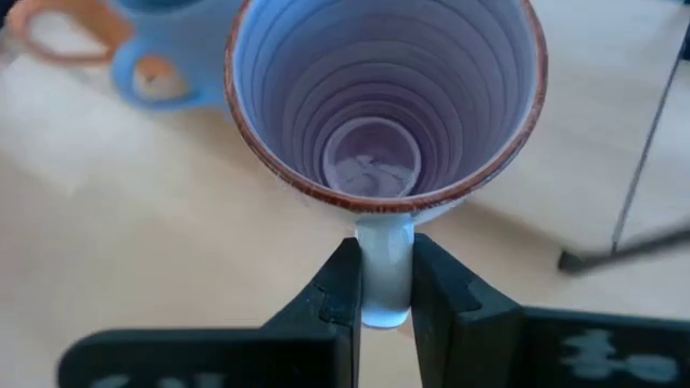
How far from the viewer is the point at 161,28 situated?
0.597ft

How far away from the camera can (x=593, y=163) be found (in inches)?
8.07

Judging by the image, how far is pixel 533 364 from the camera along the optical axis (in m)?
0.04

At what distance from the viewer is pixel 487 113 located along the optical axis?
0.335 ft

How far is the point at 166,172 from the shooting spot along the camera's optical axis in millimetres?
309

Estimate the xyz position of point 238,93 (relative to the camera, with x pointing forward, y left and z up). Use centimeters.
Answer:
(8.2, 2.5, 2.3)

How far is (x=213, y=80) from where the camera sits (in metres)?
0.21

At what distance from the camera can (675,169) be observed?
0.790 feet

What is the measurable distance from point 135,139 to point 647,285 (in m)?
0.41

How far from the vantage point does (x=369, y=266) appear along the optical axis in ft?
0.30

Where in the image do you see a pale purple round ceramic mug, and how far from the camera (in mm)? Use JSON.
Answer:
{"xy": [385, 102], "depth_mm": 133}

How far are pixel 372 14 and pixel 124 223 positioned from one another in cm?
28.2

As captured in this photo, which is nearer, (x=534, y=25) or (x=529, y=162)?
(x=534, y=25)

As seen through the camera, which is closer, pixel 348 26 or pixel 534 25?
pixel 534 25

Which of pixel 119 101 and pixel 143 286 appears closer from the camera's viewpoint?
pixel 143 286

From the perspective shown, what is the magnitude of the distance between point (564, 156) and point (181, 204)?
282mm

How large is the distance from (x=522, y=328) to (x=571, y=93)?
9.15 inches

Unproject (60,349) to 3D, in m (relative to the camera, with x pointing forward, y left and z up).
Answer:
(0.260, 0.211, -0.116)
